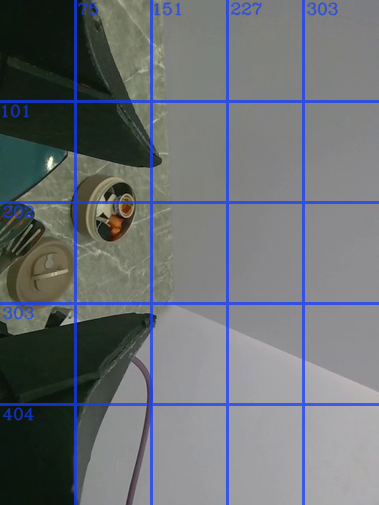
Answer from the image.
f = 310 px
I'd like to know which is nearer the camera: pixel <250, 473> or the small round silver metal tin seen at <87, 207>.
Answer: The small round silver metal tin seen at <87, 207>, I think.
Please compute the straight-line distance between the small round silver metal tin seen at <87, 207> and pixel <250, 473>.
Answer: Around 65.5 cm.
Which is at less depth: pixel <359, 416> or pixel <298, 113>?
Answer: Pixel <298, 113>, I think.
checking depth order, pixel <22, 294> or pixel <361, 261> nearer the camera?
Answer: Going with pixel <22, 294>.
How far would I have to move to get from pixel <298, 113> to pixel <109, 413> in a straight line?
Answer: Straight line: 79.9 cm.
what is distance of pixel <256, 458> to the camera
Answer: Depth: 69.0 cm.
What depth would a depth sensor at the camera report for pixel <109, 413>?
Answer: Roughly 77.4 cm.
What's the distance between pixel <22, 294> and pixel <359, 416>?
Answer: Just about 81.5 cm.
